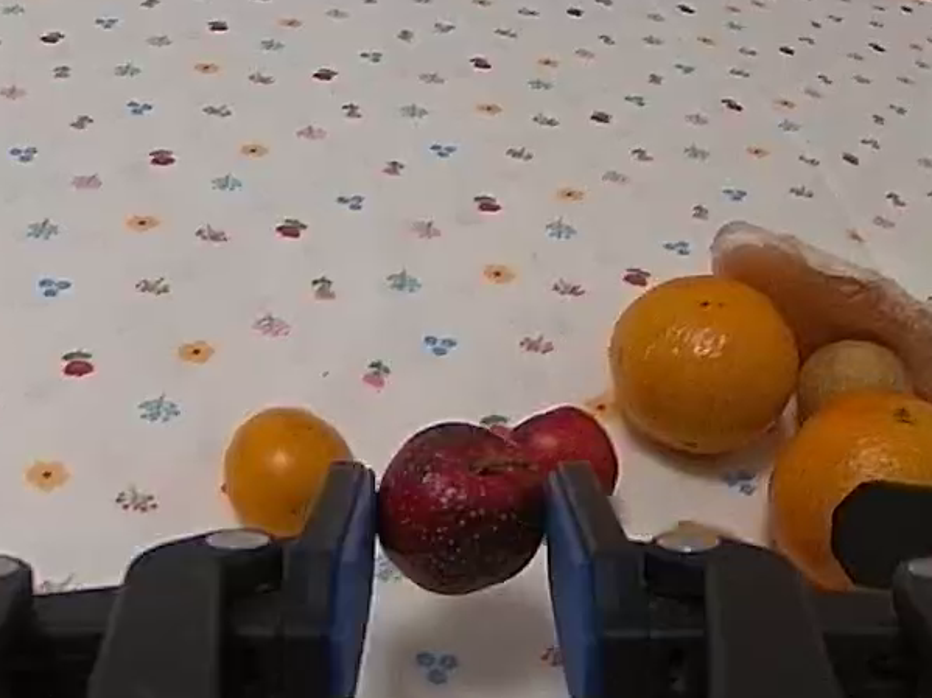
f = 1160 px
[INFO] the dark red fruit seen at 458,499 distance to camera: 5.8 inches
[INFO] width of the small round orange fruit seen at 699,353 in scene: 1.6 inches
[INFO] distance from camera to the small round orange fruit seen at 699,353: 9.0 inches
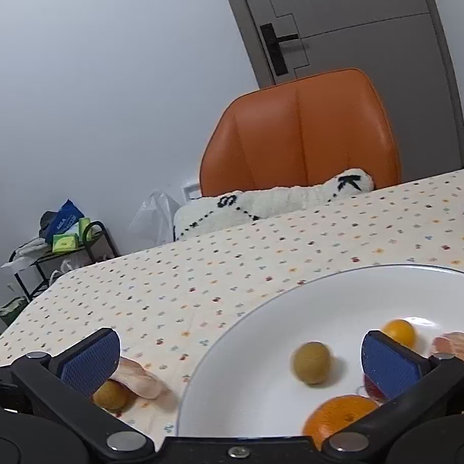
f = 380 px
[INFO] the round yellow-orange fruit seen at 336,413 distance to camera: 6.4 inches
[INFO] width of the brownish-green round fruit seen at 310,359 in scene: 1.0 inches
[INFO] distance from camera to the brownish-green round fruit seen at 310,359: 8.8 inches
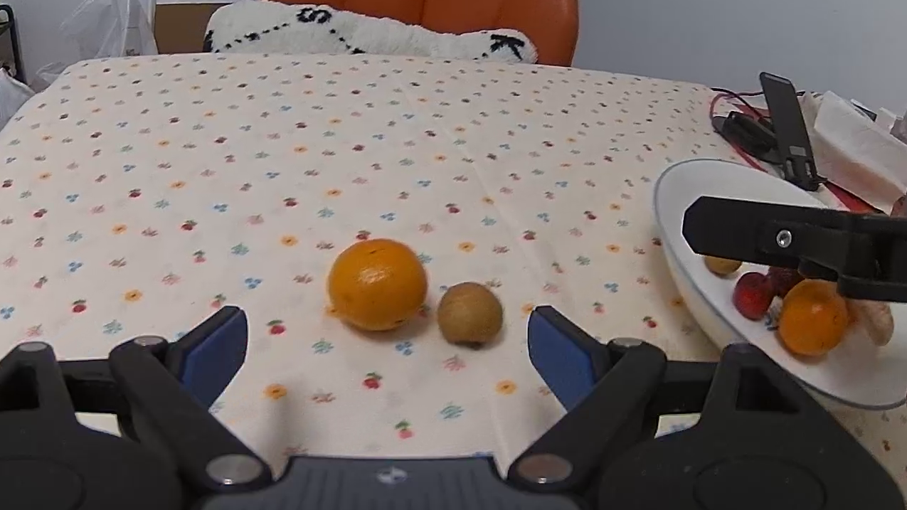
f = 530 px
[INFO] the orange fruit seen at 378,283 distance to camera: 7.8 inches
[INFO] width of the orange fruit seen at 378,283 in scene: 1.5 inches
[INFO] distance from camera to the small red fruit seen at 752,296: 9.0 inches
